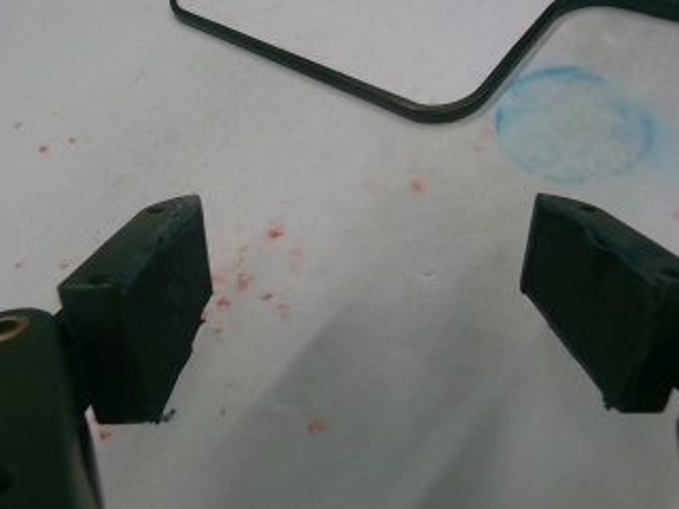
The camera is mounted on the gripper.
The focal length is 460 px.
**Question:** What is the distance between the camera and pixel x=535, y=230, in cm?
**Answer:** Roughly 10 cm.

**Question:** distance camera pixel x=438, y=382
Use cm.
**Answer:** I'd say 11 cm.

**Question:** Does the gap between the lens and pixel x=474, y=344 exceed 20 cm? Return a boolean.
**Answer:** False

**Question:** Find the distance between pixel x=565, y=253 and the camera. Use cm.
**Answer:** Around 9 cm.

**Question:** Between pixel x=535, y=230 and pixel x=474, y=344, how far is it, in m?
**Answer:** 0.03 m

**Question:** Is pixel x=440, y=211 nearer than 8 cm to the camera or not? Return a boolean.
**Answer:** False

